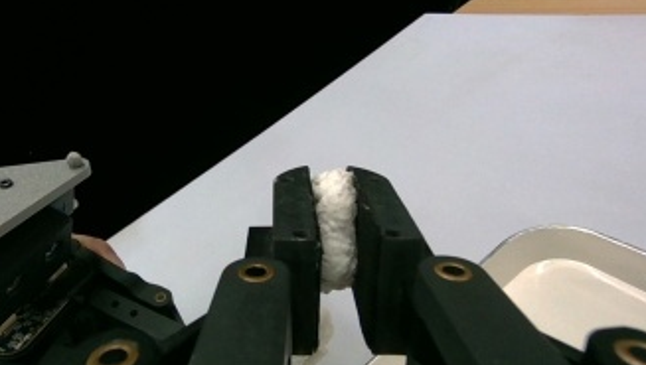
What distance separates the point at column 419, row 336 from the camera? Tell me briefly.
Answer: 0.079 m.
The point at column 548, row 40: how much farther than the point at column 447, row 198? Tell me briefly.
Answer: It's 0.093 m farther away.
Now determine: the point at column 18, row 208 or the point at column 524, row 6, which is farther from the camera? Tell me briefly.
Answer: The point at column 524, row 6, by depth.
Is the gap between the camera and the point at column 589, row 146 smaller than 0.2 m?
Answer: No
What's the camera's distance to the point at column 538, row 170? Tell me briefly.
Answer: Looks like 0.281 m.
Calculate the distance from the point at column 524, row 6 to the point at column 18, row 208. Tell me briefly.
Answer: Just about 0.520 m.
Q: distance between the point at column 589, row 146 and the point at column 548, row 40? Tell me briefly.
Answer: It comes to 0.155 m.
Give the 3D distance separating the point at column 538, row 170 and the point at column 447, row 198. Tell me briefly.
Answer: It's about 0.057 m.
